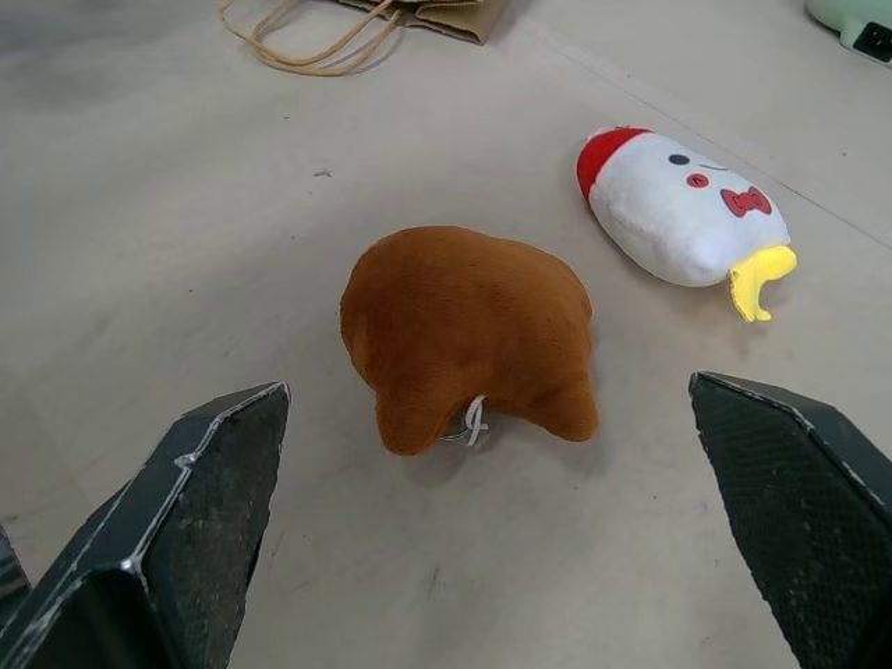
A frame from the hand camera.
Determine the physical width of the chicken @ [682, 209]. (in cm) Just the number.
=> 5.6
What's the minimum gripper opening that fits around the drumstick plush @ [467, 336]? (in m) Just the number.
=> 0.088
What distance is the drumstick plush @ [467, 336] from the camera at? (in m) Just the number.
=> 0.180
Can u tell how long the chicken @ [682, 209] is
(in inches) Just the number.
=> 4.3
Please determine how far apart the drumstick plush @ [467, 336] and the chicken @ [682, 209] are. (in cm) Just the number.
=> 11.5
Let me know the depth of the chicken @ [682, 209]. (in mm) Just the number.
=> 226
